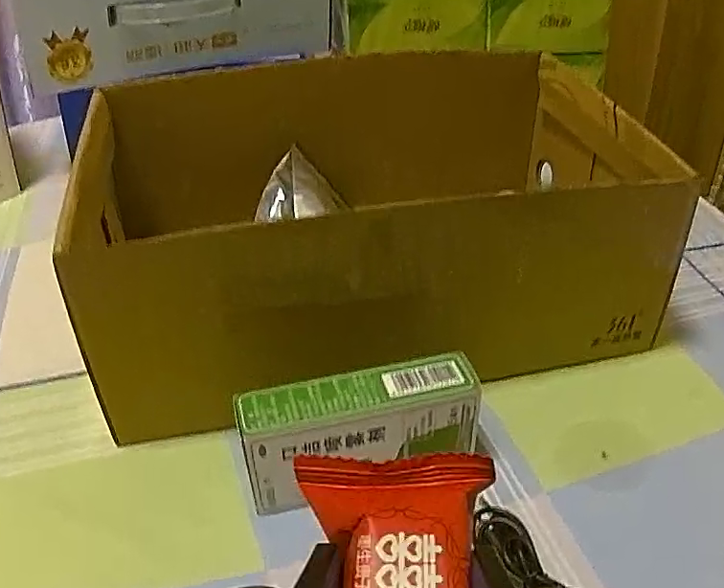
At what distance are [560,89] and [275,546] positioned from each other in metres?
0.370

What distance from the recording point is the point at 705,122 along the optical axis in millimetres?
1087

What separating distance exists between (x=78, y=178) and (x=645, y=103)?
0.915 meters

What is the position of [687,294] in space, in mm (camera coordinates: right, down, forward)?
(239, -4, 489)

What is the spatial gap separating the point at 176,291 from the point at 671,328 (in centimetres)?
32.6

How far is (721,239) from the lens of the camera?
55.5cm

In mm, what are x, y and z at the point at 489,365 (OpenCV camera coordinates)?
(74, 41, 406)

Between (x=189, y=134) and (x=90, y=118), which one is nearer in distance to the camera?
(x=90, y=118)

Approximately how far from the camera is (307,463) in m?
0.160

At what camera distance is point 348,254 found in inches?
13.18

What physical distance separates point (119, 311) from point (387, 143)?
28.2cm

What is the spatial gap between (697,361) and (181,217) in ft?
1.265

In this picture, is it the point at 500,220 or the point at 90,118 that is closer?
the point at 500,220

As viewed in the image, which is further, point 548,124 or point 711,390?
point 548,124

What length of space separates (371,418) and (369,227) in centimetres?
8.7

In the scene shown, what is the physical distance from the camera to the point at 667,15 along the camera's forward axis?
941 millimetres

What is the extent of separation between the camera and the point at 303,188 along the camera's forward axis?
1.556 ft

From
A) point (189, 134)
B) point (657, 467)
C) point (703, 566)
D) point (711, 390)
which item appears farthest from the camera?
point (189, 134)

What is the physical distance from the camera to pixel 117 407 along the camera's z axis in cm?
35.9

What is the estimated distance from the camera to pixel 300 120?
1.679 ft

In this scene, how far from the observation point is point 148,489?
0.352 meters

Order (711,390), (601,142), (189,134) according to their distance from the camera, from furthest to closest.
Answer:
(189,134) > (601,142) > (711,390)

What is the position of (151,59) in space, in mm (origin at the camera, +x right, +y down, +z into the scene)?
(-186, -210, 590)
